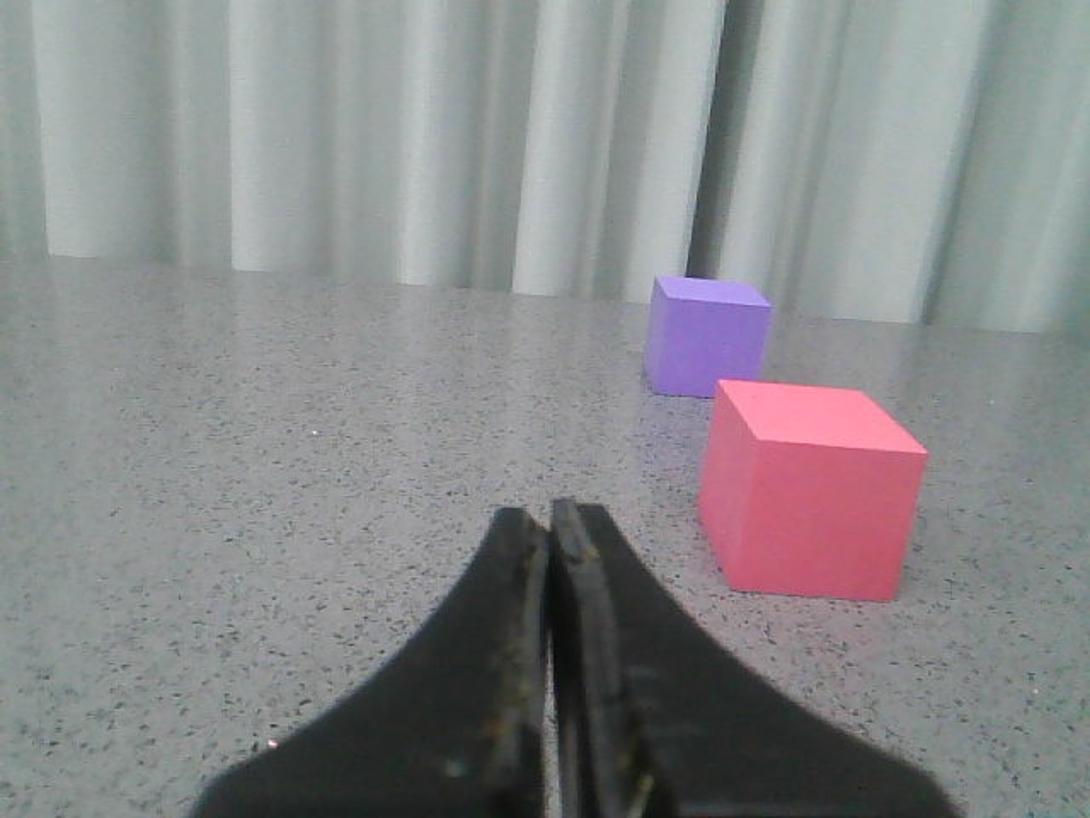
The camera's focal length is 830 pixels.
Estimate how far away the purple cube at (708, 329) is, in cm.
52.8
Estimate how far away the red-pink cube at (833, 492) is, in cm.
31.6
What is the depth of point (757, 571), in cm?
30.3
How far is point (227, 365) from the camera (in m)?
0.477
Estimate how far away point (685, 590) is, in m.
0.301
